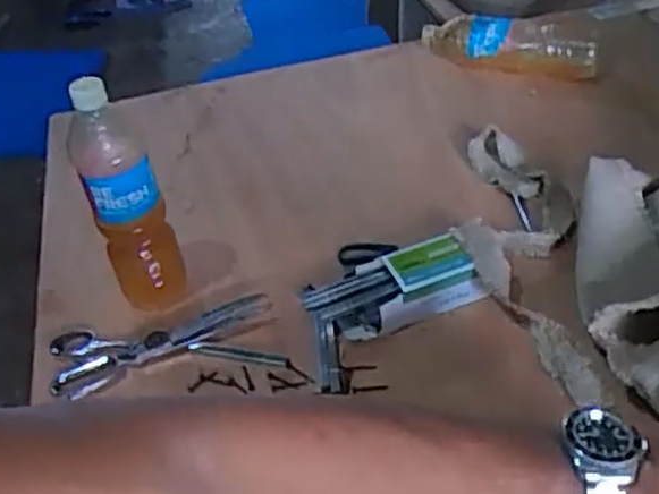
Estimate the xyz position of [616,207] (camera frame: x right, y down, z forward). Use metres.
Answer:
(0.323, -0.044, 0.882)

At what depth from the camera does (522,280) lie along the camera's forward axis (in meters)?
0.900

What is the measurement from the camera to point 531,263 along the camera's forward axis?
90.4 cm

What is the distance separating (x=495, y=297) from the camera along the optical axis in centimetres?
82.6

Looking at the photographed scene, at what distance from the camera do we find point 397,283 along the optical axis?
0.844 m

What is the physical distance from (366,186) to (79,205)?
41.7 cm

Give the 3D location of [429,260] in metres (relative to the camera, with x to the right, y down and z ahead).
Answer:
(0.108, 0.014, 0.854)

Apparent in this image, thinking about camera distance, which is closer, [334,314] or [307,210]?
[334,314]

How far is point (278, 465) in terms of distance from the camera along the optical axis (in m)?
0.378

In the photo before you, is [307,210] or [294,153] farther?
[294,153]

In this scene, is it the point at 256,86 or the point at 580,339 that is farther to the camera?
the point at 256,86

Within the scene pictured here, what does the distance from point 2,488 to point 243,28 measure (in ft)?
8.663

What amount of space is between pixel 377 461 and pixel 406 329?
480mm

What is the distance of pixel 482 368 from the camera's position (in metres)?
0.846

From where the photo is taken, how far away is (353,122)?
119.5 cm

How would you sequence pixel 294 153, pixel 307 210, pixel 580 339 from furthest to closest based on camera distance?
pixel 294 153, pixel 307 210, pixel 580 339

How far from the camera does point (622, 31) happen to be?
49.20 inches

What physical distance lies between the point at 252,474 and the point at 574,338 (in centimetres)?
51.4

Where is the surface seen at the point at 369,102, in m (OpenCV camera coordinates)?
(0.060, -0.220, 1.205)

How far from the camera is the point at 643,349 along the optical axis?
71.9cm

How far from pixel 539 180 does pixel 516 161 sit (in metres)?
0.070

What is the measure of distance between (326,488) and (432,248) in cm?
50.9

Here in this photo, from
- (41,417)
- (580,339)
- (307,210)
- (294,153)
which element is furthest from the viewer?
(294,153)
